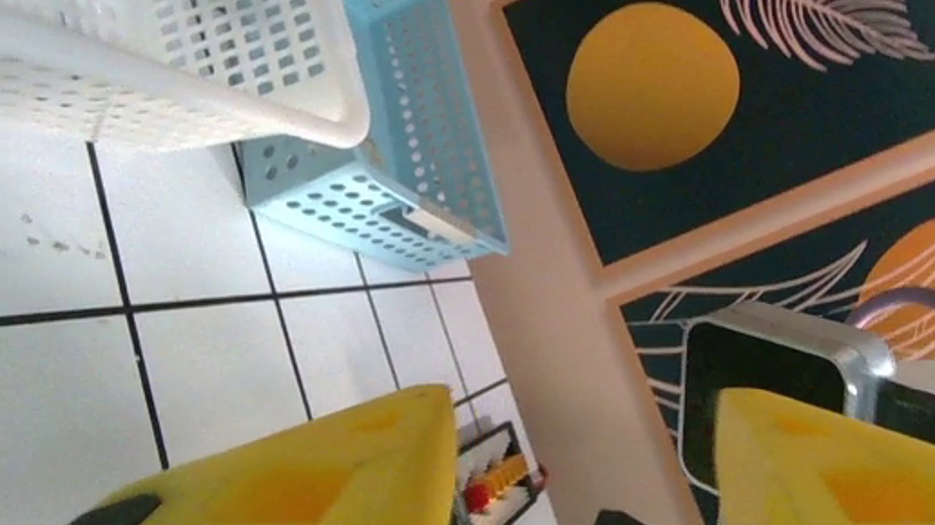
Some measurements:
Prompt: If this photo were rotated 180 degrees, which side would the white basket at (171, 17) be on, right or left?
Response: right

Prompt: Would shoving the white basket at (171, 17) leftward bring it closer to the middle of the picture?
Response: no

